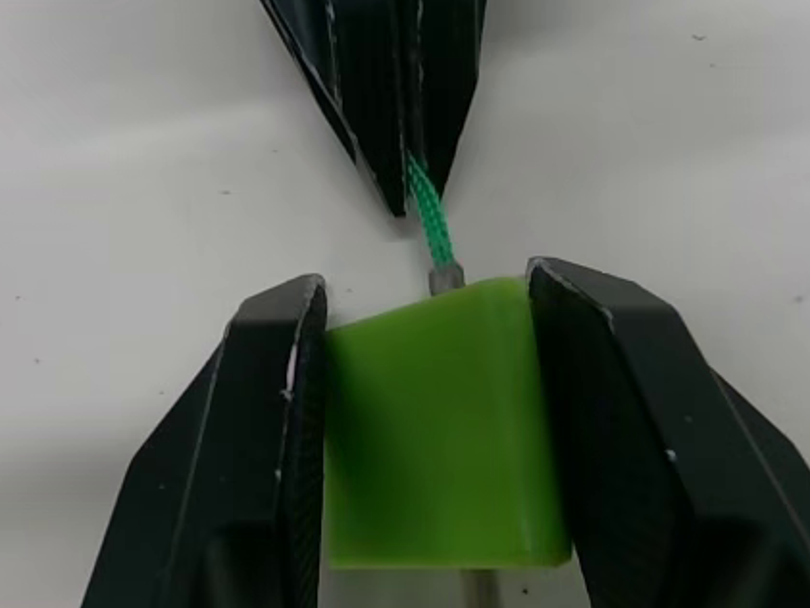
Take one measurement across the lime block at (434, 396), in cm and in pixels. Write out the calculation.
Physical size ≈ 2.8 cm
Endpoints: (426, 303), (451, 565)
Size in pixels = √((451 - 426)² + (565 - 303)²) = 263 px
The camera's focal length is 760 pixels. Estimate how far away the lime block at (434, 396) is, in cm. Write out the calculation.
Distance = focal length · physical size / size in pixels = 760 · 2.8 / 263 = 8.1 cm
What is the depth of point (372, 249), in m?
0.11
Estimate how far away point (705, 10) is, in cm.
12.1
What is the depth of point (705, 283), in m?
0.11
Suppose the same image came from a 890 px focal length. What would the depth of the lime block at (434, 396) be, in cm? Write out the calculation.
Distance = focal length · physical size / size in pixels = 890 · 2.8 / 263 = 9.5 cm
